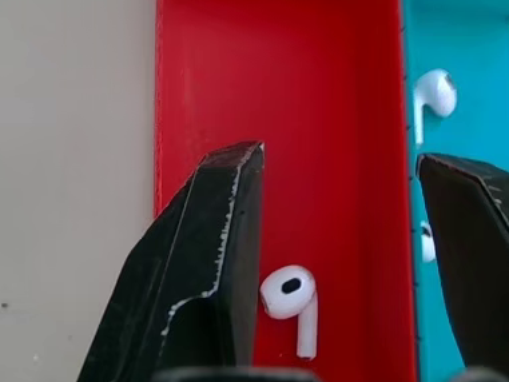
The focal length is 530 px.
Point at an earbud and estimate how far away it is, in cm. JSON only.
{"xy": [287, 291], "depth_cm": 16.6}
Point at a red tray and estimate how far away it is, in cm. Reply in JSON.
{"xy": [278, 35], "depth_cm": 18.6}
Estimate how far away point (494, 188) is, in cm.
7.5
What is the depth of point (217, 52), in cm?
17.7
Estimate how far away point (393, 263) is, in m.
0.167
